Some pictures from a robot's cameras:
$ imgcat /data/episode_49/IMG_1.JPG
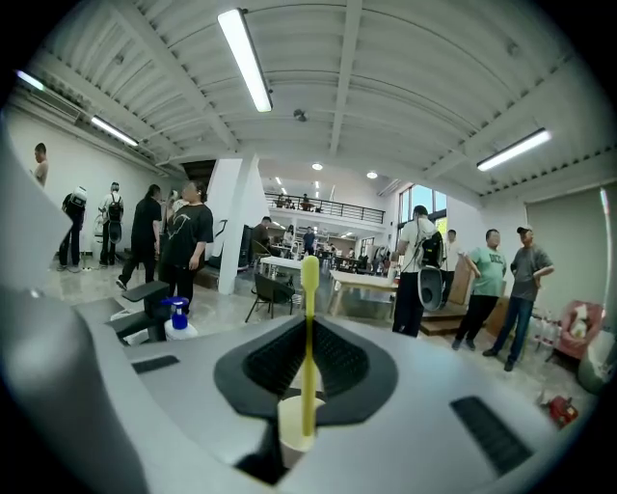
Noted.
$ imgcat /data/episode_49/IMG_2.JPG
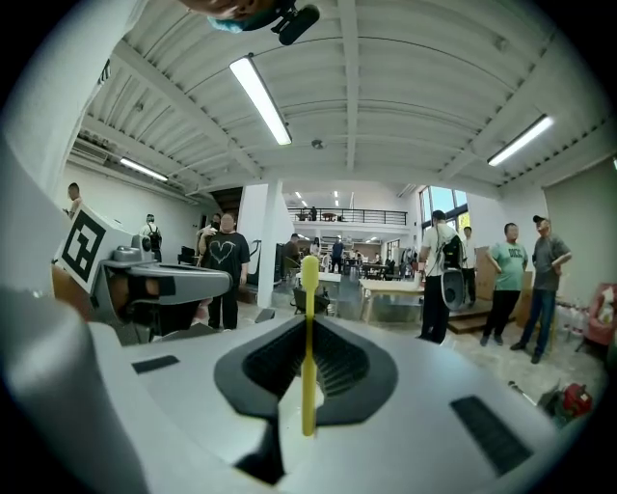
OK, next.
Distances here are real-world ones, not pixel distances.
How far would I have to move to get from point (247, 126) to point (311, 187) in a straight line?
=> 1.58m
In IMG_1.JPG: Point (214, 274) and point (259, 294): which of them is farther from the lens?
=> point (214, 274)
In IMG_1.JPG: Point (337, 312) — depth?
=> 1.67m
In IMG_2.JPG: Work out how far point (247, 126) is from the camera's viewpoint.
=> 1.63m
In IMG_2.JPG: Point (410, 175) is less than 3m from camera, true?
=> yes
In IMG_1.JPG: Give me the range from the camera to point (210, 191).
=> 2.45m
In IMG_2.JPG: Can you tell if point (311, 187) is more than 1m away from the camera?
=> yes
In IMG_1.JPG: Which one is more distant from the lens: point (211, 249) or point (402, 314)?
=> point (211, 249)
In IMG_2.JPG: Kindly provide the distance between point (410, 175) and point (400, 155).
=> 0.45m
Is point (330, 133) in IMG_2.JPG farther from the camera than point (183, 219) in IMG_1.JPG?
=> yes
